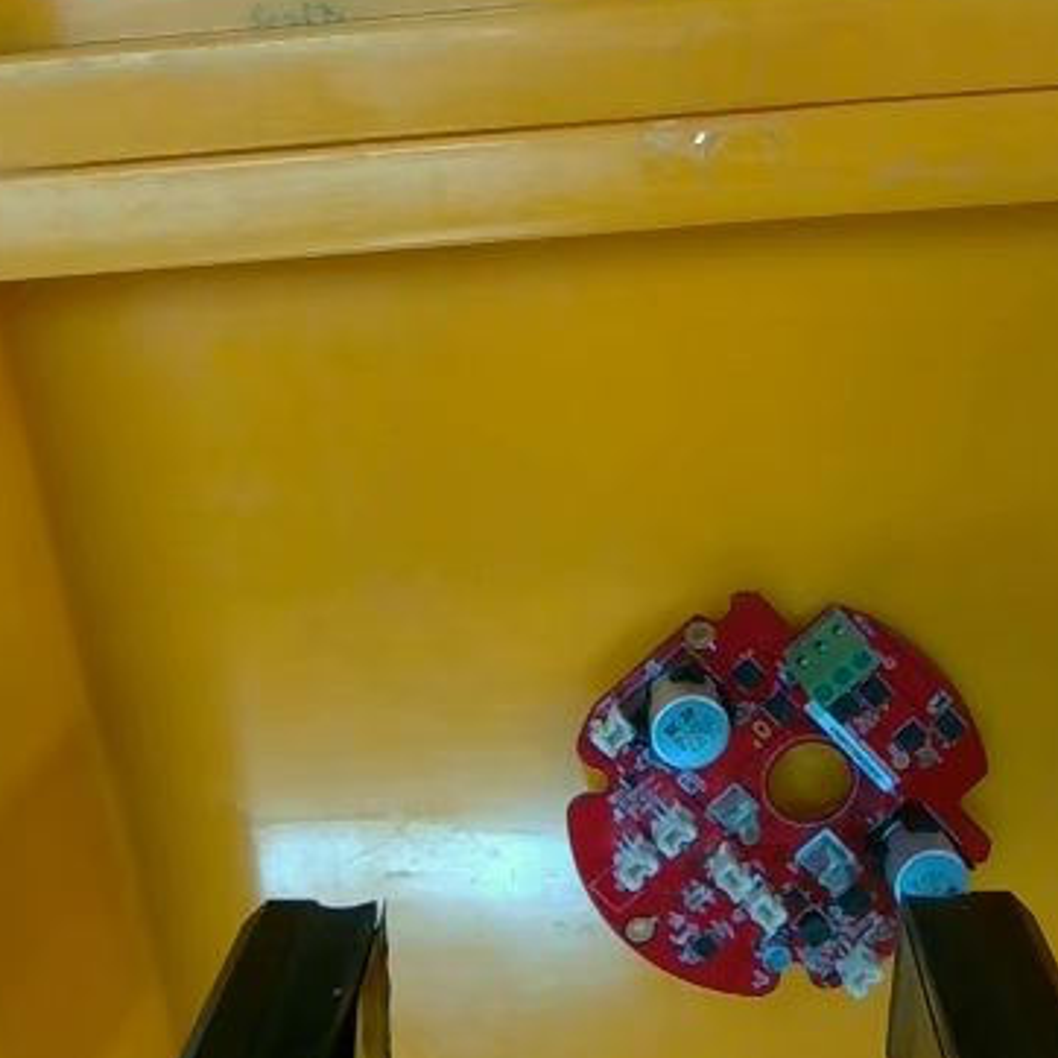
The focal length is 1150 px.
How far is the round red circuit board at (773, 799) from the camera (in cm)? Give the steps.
Real size ≈ 9.1 cm
Edge pixels: (640, 954), (907, 644)
Apparent size = sqrt((907 - 640)^2 + (954 - 644)^2) = 409 px
Depth = focal length * real size / apparent size = 1150 * 9.1 / 409 = 25.6 cm
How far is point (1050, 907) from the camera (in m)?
0.266
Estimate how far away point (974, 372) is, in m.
0.232
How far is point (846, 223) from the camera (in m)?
0.224
